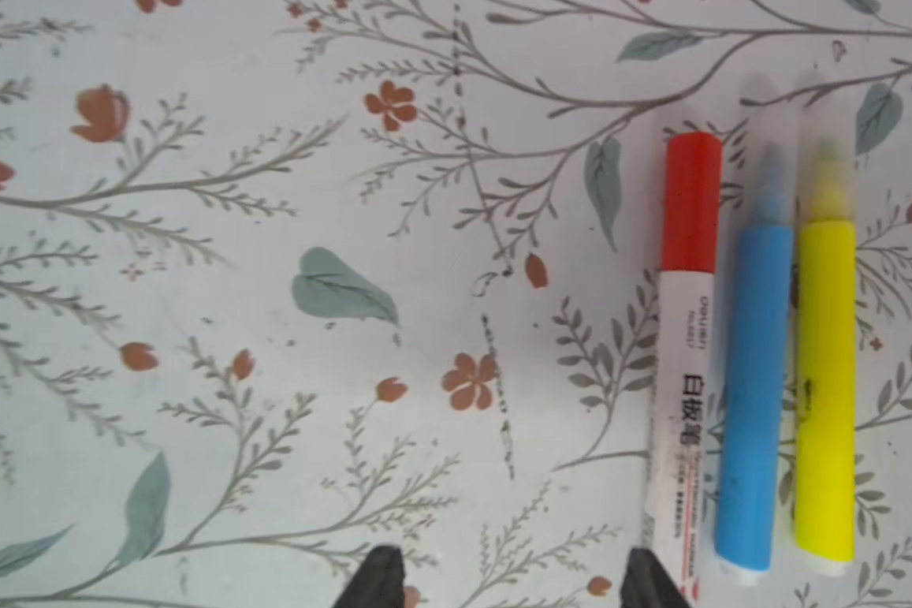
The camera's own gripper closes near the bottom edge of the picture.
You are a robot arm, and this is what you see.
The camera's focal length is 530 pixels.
How far ahead along the tool axis is the blue pen at (754, 391) from the TCP, in cm?
The approach depth from the fingertips to the blue pen at (754, 391) is about 6.2 centimeters.
What's the spacing between the jaw tips and the red cap at (692, 202), in cm?
From the end effector fingertips to the red cap at (692, 202) it is 10.6 centimeters.
Can you tell which is nearer the fingertips, the yellow pen at (824, 383) or the white pen at (679, 391)?
Of the yellow pen at (824, 383) and the white pen at (679, 391), the one closer to the gripper's fingertips is the white pen.
